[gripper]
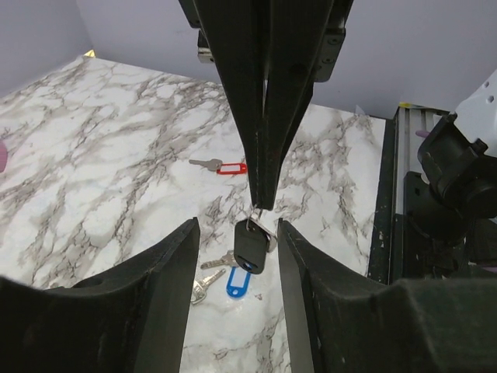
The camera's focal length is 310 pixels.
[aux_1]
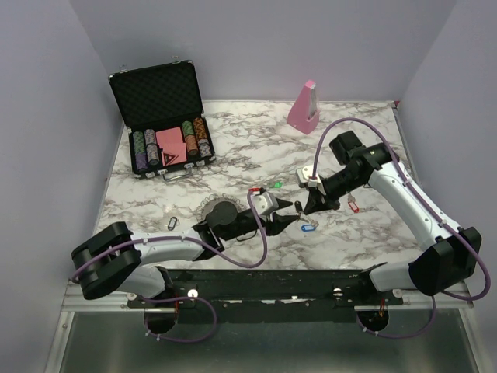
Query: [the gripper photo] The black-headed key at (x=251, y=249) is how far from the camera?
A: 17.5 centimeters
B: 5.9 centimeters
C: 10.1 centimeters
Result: A
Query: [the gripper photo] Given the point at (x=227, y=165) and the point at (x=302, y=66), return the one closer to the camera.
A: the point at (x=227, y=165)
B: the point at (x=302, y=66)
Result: B
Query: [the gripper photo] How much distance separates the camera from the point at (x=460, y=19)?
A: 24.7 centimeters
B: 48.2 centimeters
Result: B
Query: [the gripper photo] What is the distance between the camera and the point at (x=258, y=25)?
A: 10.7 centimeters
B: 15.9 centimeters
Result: A
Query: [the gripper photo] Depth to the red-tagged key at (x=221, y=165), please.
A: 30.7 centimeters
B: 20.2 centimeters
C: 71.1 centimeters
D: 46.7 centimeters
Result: D
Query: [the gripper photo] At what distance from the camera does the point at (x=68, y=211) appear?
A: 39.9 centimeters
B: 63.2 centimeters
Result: A
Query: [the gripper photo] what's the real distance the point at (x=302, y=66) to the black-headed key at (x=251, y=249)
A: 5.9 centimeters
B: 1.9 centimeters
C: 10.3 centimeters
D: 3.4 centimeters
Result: C
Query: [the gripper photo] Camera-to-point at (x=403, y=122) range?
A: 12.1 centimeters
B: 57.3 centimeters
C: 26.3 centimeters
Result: B
